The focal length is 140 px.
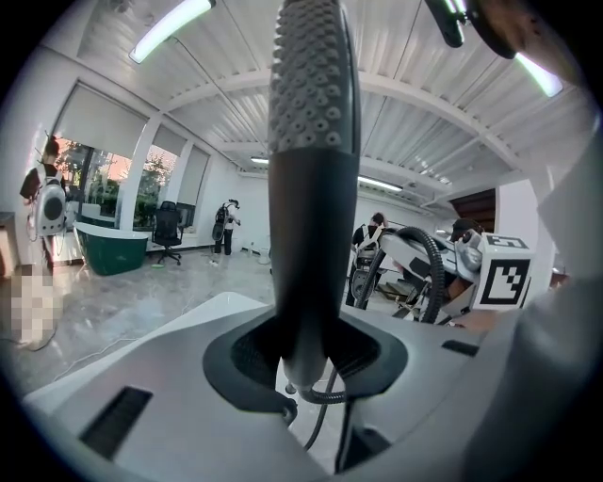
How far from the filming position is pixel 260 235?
4.486 meters

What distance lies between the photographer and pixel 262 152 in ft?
10.385

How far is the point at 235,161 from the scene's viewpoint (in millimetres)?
3715

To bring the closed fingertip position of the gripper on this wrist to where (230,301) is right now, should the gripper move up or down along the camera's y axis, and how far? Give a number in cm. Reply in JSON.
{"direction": "down", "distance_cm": 46.6}

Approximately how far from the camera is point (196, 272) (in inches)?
88.29

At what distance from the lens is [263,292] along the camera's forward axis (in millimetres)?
2309

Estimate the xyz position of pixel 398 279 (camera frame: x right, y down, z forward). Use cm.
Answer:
(290.3, 127.0, 371.0)

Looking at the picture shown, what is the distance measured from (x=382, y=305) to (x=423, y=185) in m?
2.831

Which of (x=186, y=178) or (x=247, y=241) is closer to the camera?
(x=186, y=178)

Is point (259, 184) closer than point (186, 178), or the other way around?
point (186, 178)

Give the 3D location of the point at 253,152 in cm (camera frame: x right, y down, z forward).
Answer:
(-120.5, -216.2, 319.8)

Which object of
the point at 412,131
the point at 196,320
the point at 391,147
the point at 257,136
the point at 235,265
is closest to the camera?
the point at 196,320

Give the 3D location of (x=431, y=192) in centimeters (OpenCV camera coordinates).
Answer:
(315.3, -108.8, 267.1)

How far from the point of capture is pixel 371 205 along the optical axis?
3.858 meters

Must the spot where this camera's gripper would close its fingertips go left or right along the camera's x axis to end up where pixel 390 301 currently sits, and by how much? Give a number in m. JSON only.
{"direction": "right", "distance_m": 2.051}

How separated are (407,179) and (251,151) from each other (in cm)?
352.5

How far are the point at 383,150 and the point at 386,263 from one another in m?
2.078

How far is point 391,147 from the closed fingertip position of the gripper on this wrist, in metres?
2.839

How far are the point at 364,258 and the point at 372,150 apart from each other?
6.450ft

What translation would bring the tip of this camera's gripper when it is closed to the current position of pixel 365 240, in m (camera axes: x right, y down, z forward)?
(0.875, -0.005, 1.767)

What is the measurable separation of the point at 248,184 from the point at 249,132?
7.162ft

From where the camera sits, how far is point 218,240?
341.7cm

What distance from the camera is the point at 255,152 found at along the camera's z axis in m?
3.166

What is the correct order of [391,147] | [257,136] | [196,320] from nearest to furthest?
1. [196,320]
2. [391,147]
3. [257,136]

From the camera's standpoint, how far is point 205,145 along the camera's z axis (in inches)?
109.73

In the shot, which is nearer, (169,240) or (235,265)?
(169,240)

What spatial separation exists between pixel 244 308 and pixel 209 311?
268mm
